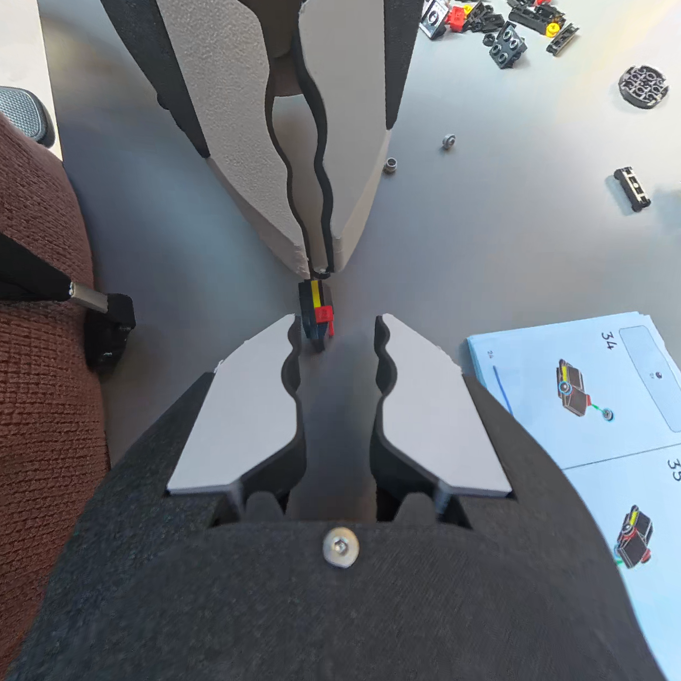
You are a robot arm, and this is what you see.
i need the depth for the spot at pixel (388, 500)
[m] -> The camera is 0.142 m from the spot at pixel (388, 500).
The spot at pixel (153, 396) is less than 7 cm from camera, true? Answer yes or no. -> No.
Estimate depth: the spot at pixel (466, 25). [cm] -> The camera is 21.0 cm from the spot at pixel (466, 25).
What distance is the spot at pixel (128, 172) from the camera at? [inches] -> I'd say 6.9 in.
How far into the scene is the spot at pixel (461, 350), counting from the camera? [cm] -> Its depth is about 16.2 cm.
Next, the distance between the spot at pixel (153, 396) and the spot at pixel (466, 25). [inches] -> 12.4 in or so.
